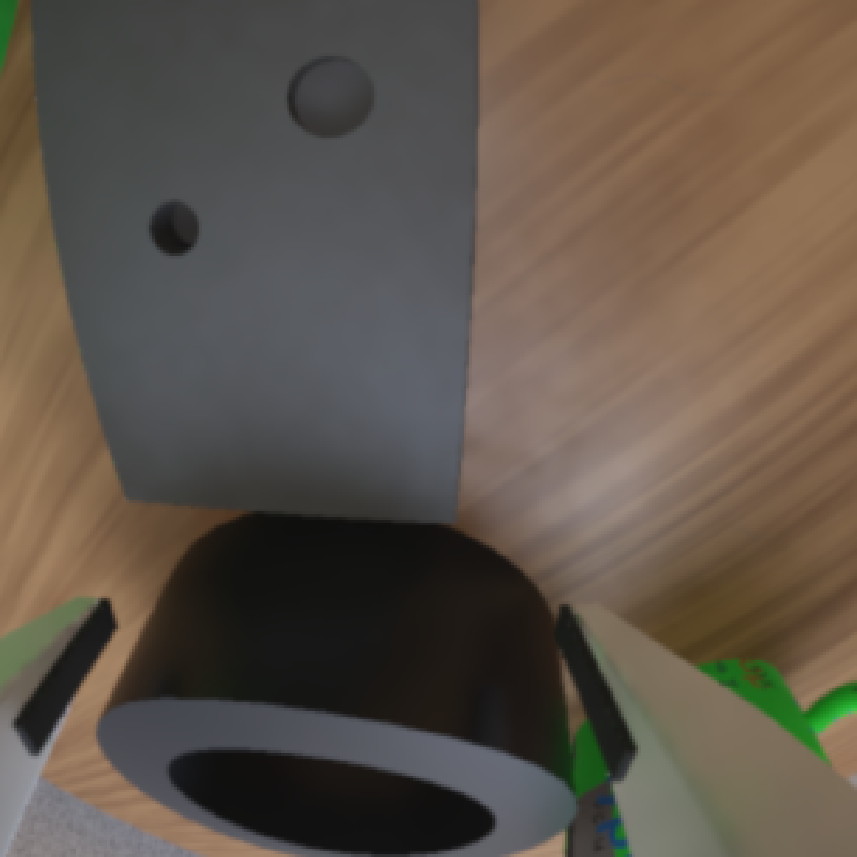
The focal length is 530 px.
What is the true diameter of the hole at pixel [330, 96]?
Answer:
1.2 centimeters.
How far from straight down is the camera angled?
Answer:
31°.
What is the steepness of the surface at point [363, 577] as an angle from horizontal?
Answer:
90°.
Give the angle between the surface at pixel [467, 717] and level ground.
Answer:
90°.
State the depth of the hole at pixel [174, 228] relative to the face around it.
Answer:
0.8 centimeters.
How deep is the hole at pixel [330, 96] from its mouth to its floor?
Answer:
0.4 centimeters.
